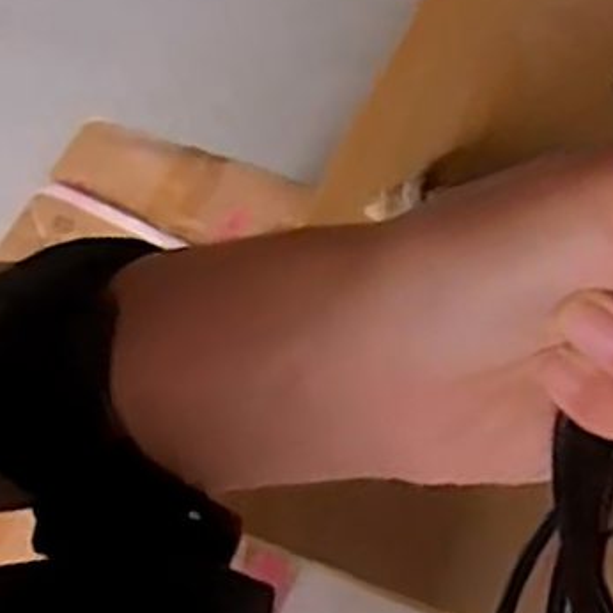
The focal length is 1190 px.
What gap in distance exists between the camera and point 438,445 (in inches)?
9.06

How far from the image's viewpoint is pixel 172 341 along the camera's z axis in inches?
9.78

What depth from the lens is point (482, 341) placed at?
0.212 meters

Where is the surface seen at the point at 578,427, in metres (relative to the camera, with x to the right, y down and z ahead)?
(0.050, 0.022, 0.216)

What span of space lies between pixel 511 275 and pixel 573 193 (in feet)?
0.059

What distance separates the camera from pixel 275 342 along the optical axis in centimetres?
23.7

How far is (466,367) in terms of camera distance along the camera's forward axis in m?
0.217

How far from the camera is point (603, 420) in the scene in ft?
0.694

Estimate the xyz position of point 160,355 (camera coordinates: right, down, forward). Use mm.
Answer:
(-29, 10, 250)

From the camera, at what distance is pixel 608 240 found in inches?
7.82

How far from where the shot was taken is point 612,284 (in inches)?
8.03

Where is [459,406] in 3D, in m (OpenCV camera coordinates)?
(0.029, 0.019, 0.221)

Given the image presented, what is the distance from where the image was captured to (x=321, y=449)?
0.801 ft
